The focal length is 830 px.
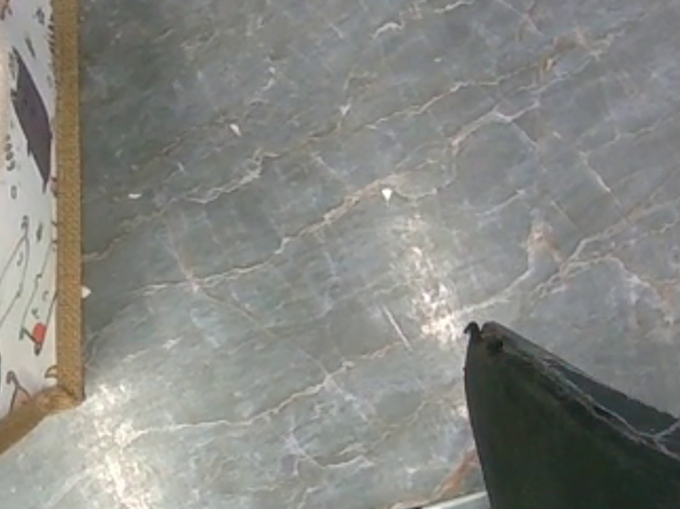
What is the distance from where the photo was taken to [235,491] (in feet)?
1.340

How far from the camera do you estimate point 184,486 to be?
0.408 m

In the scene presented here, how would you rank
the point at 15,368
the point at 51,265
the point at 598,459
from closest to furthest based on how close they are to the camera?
1. the point at 598,459
2. the point at 15,368
3. the point at 51,265

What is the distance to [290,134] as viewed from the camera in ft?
1.308

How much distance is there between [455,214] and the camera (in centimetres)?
40.3

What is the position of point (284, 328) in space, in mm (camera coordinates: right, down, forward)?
(-28, 36, 404)

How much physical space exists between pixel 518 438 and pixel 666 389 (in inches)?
12.33

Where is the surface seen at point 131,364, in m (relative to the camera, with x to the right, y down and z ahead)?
(-0.104, 0.055, 0.403)

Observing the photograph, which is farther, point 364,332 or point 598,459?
point 364,332

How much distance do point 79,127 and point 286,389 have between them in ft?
0.540

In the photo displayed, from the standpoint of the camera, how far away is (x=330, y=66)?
397 mm

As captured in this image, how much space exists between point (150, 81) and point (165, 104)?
13 millimetres

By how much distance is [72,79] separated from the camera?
15.42 inches

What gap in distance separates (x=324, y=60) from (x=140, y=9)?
9.3cm

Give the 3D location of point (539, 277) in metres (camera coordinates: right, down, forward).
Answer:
(0.093, 0.011, 0.405)

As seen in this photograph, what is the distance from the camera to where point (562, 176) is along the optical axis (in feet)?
1.321

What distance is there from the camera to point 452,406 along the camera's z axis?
408 mm

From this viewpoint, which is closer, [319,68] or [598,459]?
[598,459]

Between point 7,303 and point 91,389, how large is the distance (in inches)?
3.67

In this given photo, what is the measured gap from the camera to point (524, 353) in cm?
12.8

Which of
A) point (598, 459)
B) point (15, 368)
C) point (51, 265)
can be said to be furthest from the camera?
point (51, 265)

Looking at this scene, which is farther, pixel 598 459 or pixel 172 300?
pixel 172 300

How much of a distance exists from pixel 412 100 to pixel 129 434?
0.215 m
